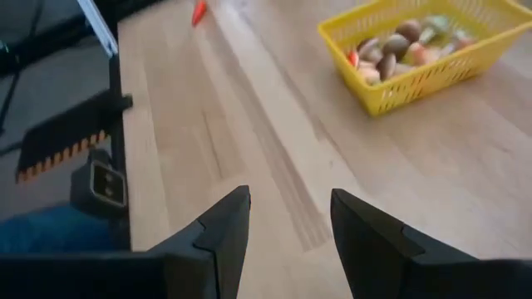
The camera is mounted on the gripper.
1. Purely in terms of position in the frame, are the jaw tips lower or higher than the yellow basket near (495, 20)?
lower
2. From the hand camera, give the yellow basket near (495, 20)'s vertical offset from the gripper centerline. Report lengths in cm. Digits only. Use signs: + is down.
-8.3
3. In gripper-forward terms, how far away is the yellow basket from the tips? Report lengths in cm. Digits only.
17.8
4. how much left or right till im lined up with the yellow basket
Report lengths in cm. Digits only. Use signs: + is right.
19.9
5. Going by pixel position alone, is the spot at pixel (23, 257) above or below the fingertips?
below
